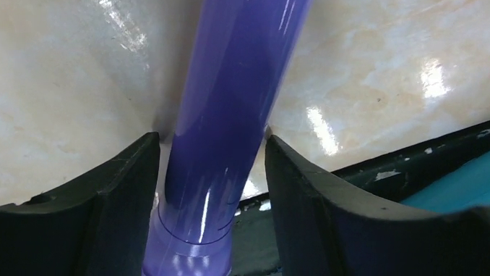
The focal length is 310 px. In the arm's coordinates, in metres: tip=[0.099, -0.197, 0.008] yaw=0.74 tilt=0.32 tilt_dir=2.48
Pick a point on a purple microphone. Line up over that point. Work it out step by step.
Purple microphone: at (238, 73)
Going straight down, the gripper lands at: (209, 142)
Offset right in the image ~ 0.011 m
Offset up in the image ~ 0.047 m
Image right, in the arm's axes = (cos(yaw), sin(yaw)) = (cos(0.74), sin(0.74)) = (0.738, 0.674)
Image up, in the arm's axes = (-sin(yaw), cos(yaw)) = (-0.674, 0.738)
Move = offset right * image right + offset up * image up = 0.011 * (0.738, 0.674) + 0.047 * (-0.674, 0.738) = (-0.024, 0.042) m
Goal = tip + move = (0.099, -0.197) + (-0.024, 0.042) = (0.075, -0.155) m
Distance to move = sqrt((-0.024)**2 + 0.042**2) = 0.048 m
Lined up already (within 0.02 m)? 0.048 >= 0.02, so no
